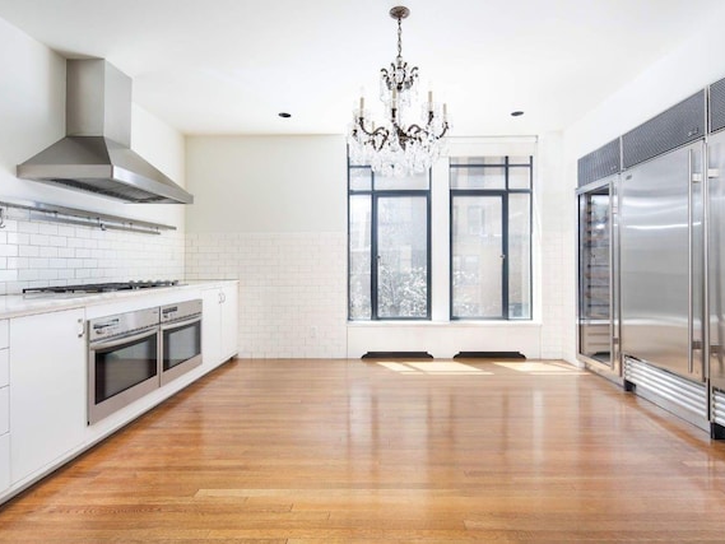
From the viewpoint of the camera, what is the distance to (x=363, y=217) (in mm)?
5657

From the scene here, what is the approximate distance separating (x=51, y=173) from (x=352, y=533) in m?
2.94

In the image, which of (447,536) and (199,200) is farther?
(199,200)

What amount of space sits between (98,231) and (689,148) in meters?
4.66

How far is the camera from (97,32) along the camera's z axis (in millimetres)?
3107

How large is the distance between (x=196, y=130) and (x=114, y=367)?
3.37m

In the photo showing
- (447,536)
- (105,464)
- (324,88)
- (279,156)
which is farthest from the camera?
(279,156)

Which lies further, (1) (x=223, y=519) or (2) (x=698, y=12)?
(2) (x=698, y=12)

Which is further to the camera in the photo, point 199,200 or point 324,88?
point 199,200

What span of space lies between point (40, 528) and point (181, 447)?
864 mm

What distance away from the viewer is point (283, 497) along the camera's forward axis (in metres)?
2.13

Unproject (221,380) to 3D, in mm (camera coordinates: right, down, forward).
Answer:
(-1407, 1080, 4404)

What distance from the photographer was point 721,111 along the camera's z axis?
8.78 feet

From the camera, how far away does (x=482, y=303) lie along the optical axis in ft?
18.3

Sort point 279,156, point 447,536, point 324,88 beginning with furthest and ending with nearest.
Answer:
point 279,156 > point 324,88 > point 447,536

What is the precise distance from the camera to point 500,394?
3.81 metres

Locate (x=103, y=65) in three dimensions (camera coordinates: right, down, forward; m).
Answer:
(-2.02, -1.61, 3.48)

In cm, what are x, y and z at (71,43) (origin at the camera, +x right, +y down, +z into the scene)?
(-212, -167, 325)

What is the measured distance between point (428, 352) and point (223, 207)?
10.2 ft

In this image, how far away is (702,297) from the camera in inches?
111

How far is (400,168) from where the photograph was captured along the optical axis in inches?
128

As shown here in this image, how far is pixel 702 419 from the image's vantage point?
292 centimetres

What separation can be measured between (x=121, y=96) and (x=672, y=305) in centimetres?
459
